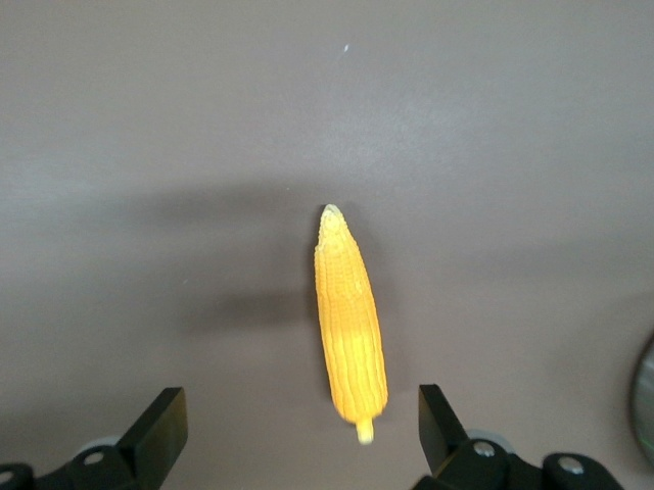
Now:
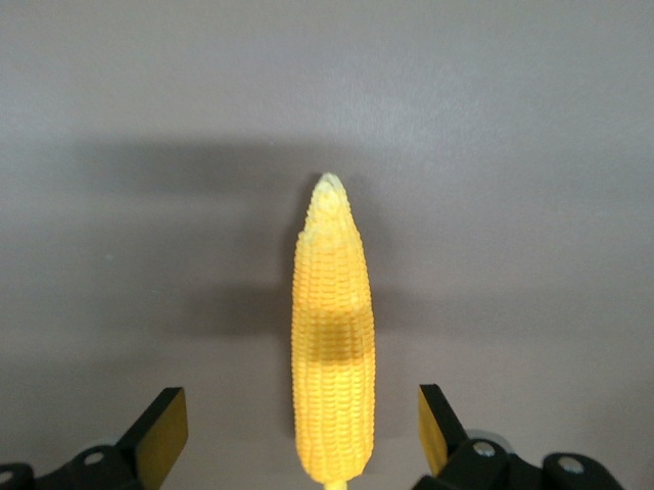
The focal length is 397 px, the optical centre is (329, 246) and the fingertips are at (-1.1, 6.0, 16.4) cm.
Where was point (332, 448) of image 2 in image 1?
[357, 394]
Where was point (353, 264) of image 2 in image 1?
[353, 262]
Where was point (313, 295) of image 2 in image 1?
[329, 286]
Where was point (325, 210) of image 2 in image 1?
[330, 229]
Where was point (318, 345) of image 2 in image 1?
[337, 320]
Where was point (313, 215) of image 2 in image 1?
[322, 233]
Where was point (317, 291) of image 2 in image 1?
[332, 283]
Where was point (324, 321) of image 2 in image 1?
[339, 303]
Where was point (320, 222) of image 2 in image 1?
[328, 237]
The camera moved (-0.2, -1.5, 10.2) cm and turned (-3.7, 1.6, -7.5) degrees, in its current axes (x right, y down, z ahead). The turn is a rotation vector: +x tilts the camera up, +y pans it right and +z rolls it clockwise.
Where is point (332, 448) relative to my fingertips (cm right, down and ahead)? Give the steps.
Same point in image 1: (357, 394)
Lens distortion: small
Corrected for the turn = (357, 394) rotated by (3.7, -1.6, 7.5) degrees = (328, 367)
Disparity in y = 367 - 448 = -81 px
Pixels from centre = 367 - 246 = 121 px
Depth = (focal length * move down - pixels from centre * move ahead) / disparity = (397 * (-1.5) - 121 * 10.2) / (-81) = (-595.5 - 1234.2) / (-81) = -1829.7 / (-81) = 22.6 cm
Right of the camera = (x - centre x) * depth / focal length = (332 - 329) * 22.6 / 397 = 0.2 cm
Down from the camera = (y - centre y) * depth / focal length = (448 - 246) * 22.6 / 397 = 11.5 cm
From the fingertips = (right, down, depth) - fingertips = (0.2, 11.5, 22.6) - (-1.1, 6.0, 16.4) = (1.3, 5.5, 6.2) cm
Is that point where the fingertips would close? no
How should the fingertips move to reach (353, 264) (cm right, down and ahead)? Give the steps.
Same point in image 1: (353, 262)
Lens distortion: small
Corrected for the turn = (353, 262) rotated by (3.7, -1.6, 7.5) degrees = (341, 239)
Disparity in y = 239 - 264 = -25 px
Pixels from centre = 239 - 246 = -7 px
Depth = (focal length * move down - pixels from centre * move ahead) / disparity = (397 * (-1.5) - (-7) * 10.2) / (-25) = (-595.5 - (-71.4)) / (-25) = -524.1 / (-25) = 21.0 cm
Right of the camera = (x - centre x) * depth / focal length = (353 - 329) * 21.0 / 397 = 1.3 cm
Down from the camera = (y - centre y) * depth / focal length = (264 - 246) * 21.0 / 397 = 1.0 cm
From the fingertips = (right, down, depth) - fingertips = (1.3, 1.0, 21.0) - (-1.1, 6.0, 16.4) = (2.4, -5.0, 4.6) cm
Is that point where the fingertips would close? no
